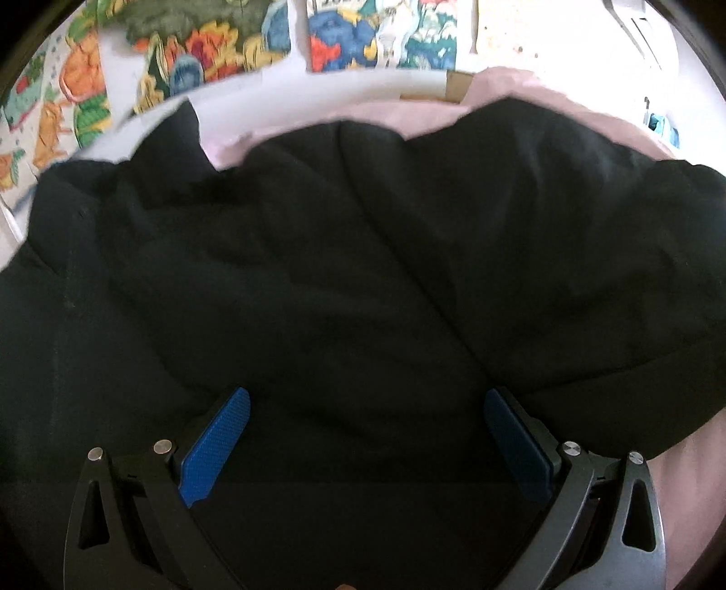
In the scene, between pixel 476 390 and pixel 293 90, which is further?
pixel 293 90

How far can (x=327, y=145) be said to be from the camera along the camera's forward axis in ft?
0.446

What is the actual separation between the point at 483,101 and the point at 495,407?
33.3 cm

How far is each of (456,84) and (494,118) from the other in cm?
29.9

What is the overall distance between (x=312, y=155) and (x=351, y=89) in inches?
11.83

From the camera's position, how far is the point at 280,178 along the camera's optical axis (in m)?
0.135

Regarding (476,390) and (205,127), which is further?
(205,127)

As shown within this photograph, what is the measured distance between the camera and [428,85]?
35.0 cm

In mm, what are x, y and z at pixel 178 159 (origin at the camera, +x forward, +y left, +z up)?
(153, 141, 111)

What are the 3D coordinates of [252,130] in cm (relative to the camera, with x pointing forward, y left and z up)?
(31.0, 15.7, 24.5)

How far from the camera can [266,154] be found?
5.72 inches

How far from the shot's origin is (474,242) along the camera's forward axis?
0.117 m

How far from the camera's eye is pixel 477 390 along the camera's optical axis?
110mm

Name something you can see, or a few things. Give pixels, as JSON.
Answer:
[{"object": "large black jacket", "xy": [345, 272]}]

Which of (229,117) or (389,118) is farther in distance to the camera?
(229,117)

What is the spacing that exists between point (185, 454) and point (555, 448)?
11.2 centimetres

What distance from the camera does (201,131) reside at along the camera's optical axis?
274mm

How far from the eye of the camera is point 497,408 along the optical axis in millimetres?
96
